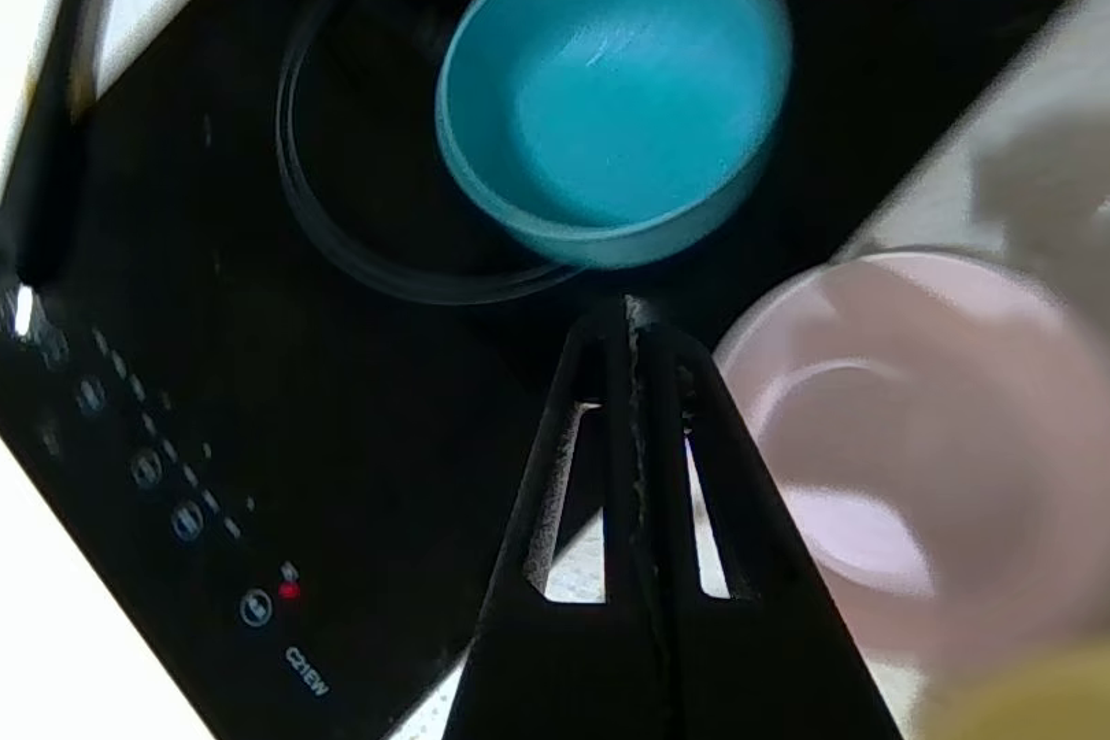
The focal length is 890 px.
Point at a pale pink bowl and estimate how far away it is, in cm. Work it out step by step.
Location: (933, 399)
Edges: (865, 258), (1053, 638)
Size in pixels = sqrt((1053 - 865)^2 + (638 - 258)^2) = 424 px
True size ≈ 13.1 cm
Distance = focal length * true size / size in pixels = 890 * 13.1 / 424 = 27.5 cm
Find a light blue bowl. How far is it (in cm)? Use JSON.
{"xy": [617, 63], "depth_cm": 32.6}
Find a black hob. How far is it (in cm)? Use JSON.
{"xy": [258, 402], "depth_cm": 35.7}
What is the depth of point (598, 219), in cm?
32.5
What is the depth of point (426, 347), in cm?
34.4
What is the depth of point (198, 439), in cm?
36.0
